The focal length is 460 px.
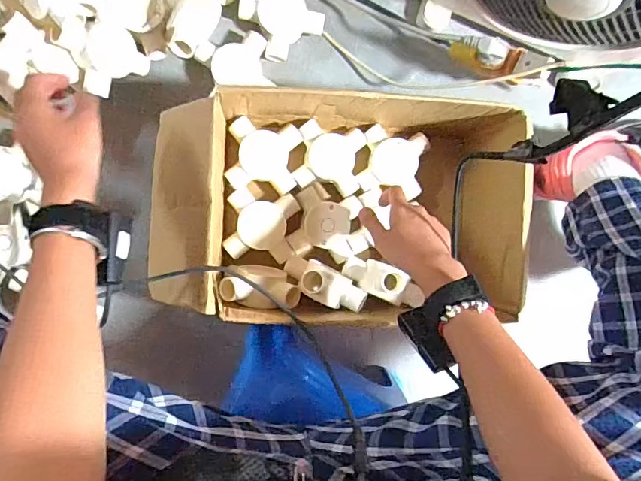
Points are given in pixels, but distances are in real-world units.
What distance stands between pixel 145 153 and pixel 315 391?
400mm

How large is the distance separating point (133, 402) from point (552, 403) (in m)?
0.33

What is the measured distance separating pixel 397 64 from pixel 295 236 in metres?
0.30

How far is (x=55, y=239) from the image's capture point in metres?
0.36

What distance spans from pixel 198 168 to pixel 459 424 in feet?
1.21

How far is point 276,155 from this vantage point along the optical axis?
625 millimetres

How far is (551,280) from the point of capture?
2.342 ft

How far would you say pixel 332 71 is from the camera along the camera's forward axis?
68.4 cm

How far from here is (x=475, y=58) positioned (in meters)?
0.60

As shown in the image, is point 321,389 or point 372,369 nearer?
point 321,389

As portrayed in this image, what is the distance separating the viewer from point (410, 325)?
0.48m

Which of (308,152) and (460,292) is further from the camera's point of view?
(308,152)

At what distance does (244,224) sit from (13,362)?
34.1cm

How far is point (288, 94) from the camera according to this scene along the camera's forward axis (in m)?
0.52

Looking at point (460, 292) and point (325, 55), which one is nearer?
point (460, 292)

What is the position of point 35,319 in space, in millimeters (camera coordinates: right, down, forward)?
(-202, 56, 325)

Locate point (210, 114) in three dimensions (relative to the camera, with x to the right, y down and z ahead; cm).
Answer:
(-12.2, -14.0, 50.7)

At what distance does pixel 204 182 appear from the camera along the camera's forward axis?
0.50 m

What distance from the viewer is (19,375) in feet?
0.98

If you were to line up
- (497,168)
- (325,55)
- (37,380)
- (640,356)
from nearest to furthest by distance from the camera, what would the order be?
(37,380), (640,356), (497,168), (325,55)

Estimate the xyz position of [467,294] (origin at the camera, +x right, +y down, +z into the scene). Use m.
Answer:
(0.135, 0.050, 0.420)

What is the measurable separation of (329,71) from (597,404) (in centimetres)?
54.0

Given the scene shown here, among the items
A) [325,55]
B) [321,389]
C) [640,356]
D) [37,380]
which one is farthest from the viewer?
[325,55]
